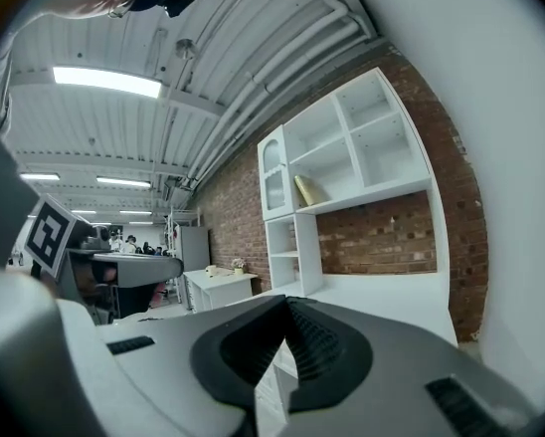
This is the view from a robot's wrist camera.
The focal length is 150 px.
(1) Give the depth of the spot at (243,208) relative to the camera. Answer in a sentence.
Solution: The spot at (243,208) sits about 1.9 m away.
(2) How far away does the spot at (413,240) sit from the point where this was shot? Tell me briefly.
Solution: About 0.6 m from the camera.
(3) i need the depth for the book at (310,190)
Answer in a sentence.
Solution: I'd estimate 0.9 m.
